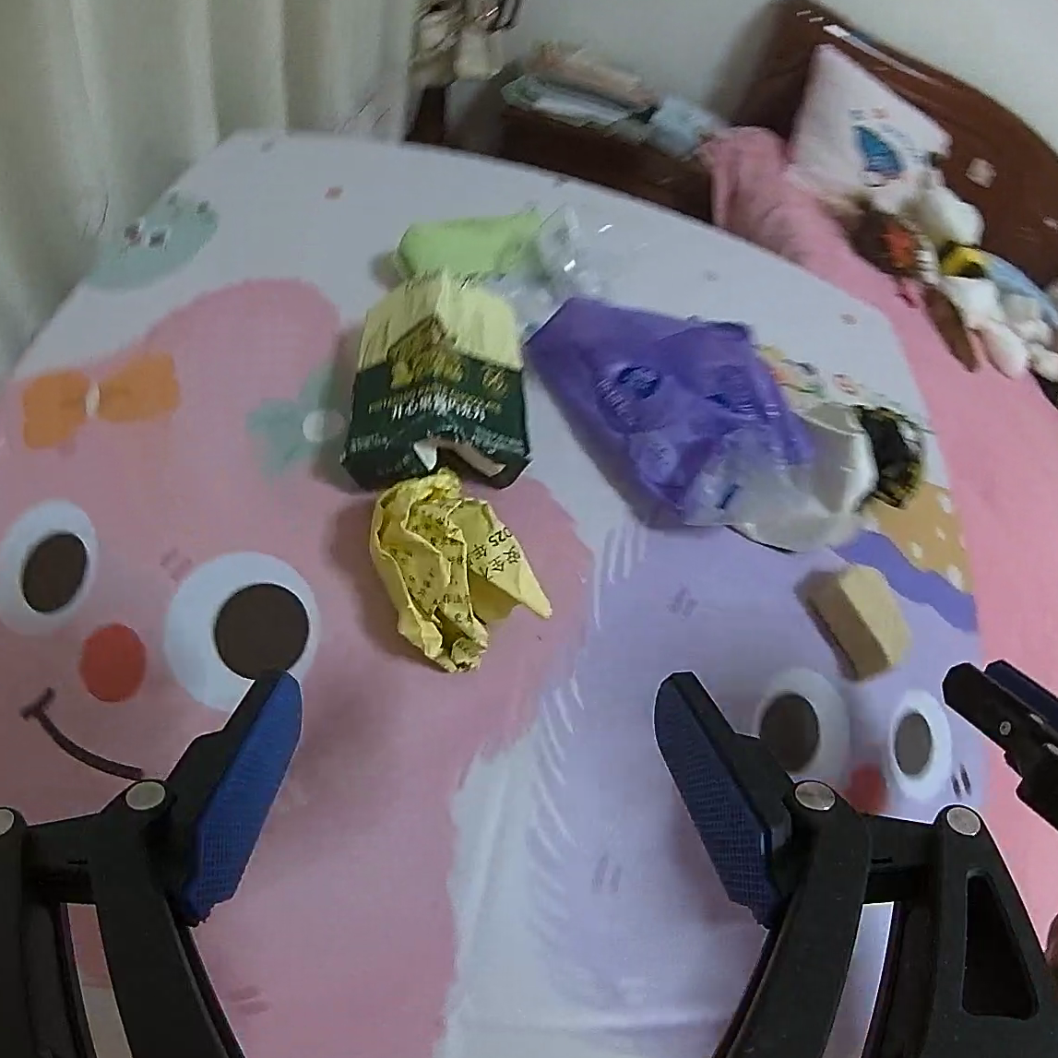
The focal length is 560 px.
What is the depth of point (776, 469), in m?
0.238
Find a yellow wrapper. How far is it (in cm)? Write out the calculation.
Location: (453, 568)
Opposite edges: (391, 488), (486, 627)
Apparent size = sqrt((486 - 391)^2 + (627 - 488)^2) = 168 px
Real size: about 6.9 cm
Depth = focal length * real size / apparent size = 560 * 6.9 / 168 = 23.0 cm
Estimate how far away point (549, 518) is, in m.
0.259
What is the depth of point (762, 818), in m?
0.067
